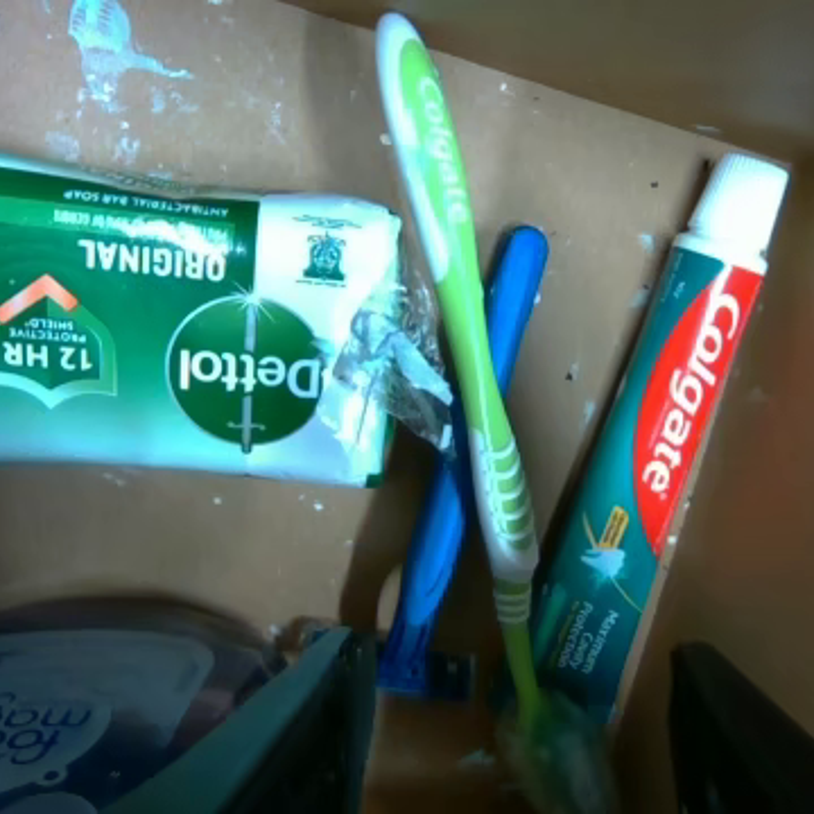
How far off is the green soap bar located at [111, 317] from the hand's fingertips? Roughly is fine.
Estimated at 9 cm.
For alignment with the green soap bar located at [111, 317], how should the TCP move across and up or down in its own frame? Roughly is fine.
It's 7 cm to the left and 3 cm up in the gripper's frame.
